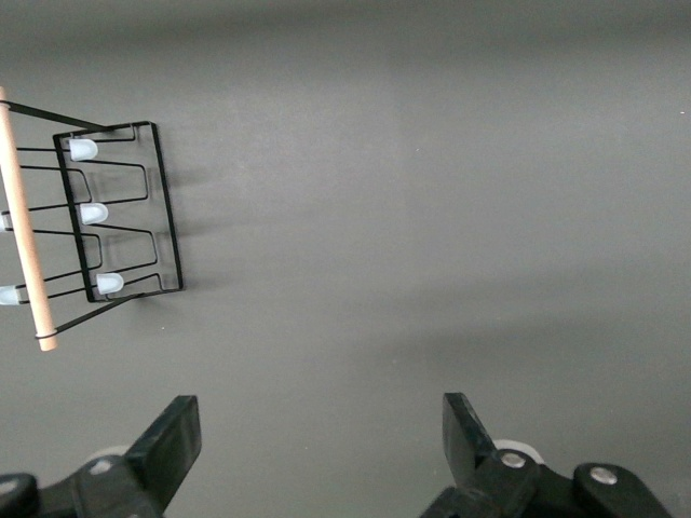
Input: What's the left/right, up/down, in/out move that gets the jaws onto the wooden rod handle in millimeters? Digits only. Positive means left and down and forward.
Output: [305, -132, 235]
